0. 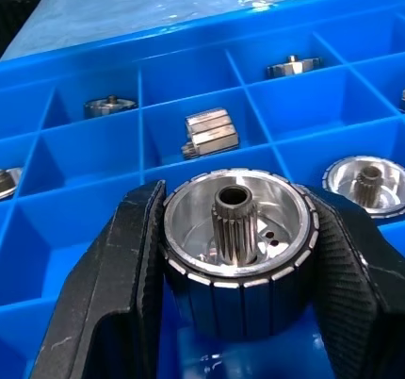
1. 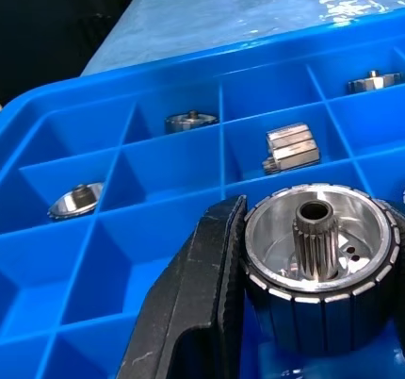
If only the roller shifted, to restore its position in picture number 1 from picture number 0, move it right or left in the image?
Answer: right
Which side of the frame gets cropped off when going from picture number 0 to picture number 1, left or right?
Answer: right
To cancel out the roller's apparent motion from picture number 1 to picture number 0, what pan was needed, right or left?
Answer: left
